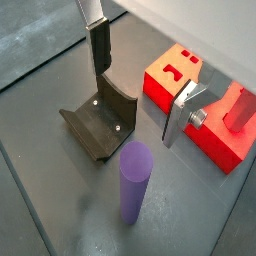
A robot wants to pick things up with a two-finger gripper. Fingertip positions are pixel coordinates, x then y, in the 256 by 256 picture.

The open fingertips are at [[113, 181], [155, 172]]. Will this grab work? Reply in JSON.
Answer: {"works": true}

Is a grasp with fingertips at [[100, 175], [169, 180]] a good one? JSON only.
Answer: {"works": true}

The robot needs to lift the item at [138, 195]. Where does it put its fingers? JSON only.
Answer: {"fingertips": [[109, 171], [159, 183]]}

